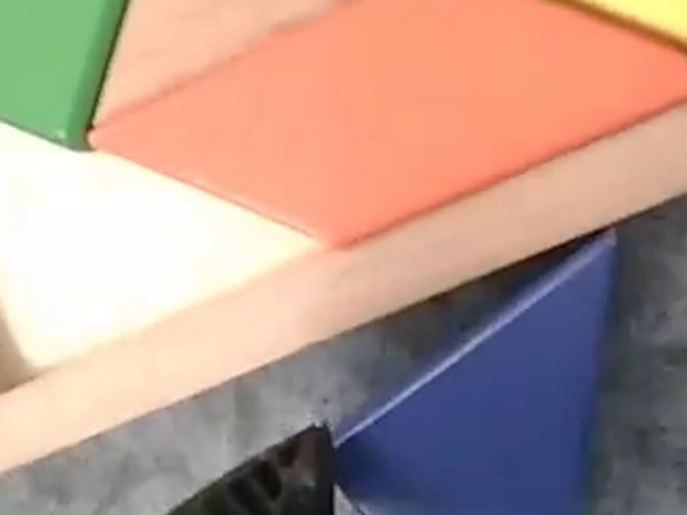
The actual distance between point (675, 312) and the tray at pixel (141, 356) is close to 68 millimeters.
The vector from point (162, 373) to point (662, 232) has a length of 66 millimeters.
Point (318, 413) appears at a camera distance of 128 millimeters.
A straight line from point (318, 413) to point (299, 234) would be 25 millimeters long.
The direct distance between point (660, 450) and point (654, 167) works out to 38 millimeters.
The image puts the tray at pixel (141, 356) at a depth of 124 millimeters.
